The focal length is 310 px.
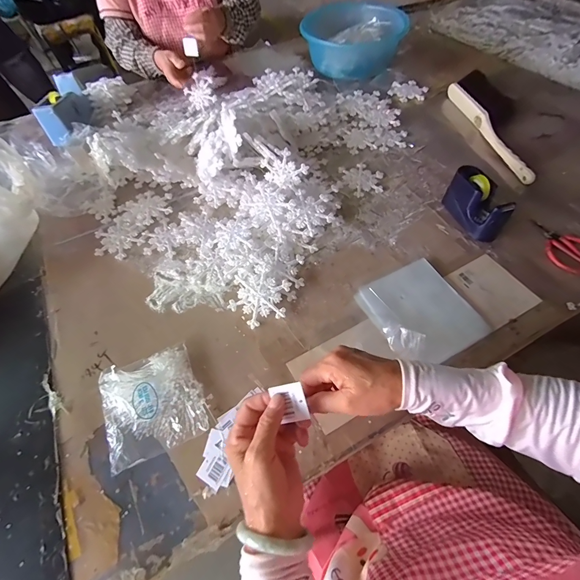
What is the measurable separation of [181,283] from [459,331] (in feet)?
1.584

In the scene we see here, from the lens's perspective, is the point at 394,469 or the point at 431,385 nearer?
the point at 431,385

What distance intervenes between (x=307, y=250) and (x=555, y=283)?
0.447 m

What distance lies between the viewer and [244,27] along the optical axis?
0.984m

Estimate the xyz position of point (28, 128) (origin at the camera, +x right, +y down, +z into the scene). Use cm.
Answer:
(-82.4, -51.1, 98.6)

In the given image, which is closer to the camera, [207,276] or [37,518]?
[37,518]

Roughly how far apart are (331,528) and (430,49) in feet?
4.690

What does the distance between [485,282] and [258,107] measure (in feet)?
2.222

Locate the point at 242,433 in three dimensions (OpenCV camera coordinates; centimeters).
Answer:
(-4.8, 14.6, 31.7)

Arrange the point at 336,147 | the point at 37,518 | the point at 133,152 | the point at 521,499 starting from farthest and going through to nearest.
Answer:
the point at 336,147
the point at 133,152
the point at 521,499
the point at 37,518

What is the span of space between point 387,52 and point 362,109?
0.371m

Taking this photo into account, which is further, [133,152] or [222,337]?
[133,152]

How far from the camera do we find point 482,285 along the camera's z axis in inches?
21.25

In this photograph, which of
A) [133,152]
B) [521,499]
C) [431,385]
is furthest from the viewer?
[133,152]

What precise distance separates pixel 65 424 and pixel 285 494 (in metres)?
0.361

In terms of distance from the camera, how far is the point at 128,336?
0.527 metres

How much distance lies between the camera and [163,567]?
14.34 inches

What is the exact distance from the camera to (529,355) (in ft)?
3.971

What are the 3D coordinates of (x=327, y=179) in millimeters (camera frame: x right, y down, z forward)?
(86, -250, 707)

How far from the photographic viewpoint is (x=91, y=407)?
1.515ft

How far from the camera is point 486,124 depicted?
774 millimetres

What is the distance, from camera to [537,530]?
396 millimetres

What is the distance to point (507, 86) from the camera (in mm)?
1023
